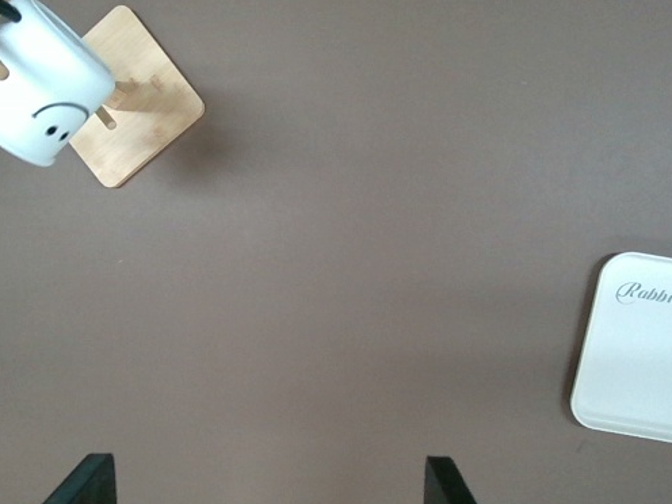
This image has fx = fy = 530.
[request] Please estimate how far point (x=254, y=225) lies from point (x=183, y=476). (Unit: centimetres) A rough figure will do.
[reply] 34 centimetres
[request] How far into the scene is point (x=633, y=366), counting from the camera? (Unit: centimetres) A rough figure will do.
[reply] 65 centimetres
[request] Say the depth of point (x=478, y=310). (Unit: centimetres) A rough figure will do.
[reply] 65 centimetres
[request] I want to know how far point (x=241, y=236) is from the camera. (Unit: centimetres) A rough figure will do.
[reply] 65 centimetres
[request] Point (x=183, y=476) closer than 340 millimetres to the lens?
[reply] nope
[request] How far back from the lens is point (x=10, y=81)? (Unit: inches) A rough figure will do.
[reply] 14 inches
